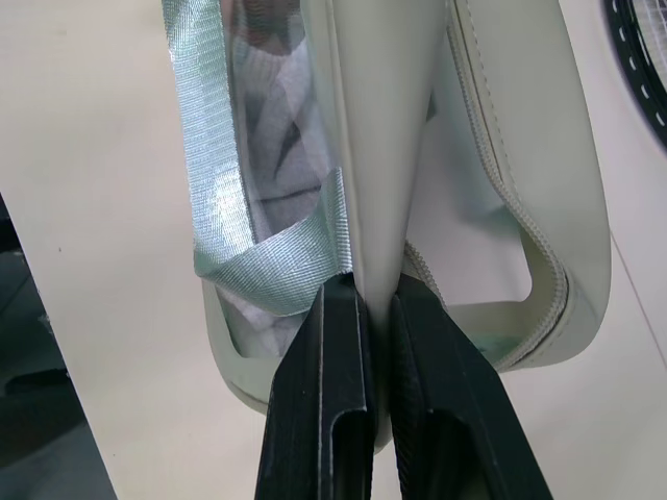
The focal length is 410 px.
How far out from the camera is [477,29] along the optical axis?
0.109 m

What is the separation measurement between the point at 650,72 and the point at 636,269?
16.4 centimetres

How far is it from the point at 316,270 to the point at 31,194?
0.606 feet

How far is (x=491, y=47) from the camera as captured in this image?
0.110 m

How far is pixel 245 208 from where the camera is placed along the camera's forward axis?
126 mm

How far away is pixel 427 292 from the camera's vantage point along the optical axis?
76mm

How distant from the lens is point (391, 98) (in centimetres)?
7.7

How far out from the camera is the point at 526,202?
10.4 centimetres

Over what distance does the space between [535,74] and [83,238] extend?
0.703 feet

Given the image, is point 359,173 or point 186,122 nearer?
point 359,173

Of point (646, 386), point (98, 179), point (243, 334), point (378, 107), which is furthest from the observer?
point (646, 386)

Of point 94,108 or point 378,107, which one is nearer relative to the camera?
point 378,107

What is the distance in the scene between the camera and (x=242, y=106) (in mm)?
145

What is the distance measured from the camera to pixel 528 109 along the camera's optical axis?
112 millimetres

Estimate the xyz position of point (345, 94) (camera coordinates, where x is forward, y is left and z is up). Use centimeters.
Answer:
(7.8, -0.3, 2.9)

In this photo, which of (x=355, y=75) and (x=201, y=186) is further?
(x=201, y=186)

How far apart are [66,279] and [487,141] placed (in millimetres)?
207

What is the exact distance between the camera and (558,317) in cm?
10.5

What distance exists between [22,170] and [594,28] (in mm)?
432

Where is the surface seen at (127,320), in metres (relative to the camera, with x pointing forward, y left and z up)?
(0.214, 0.105, -0.037)

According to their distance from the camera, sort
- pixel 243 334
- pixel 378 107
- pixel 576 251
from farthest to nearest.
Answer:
pixel 243 334
pixel 576 251
pixel 378 107

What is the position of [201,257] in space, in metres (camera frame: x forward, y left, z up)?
(0.129, 0.040, -0.003)

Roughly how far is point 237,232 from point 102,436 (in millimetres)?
154
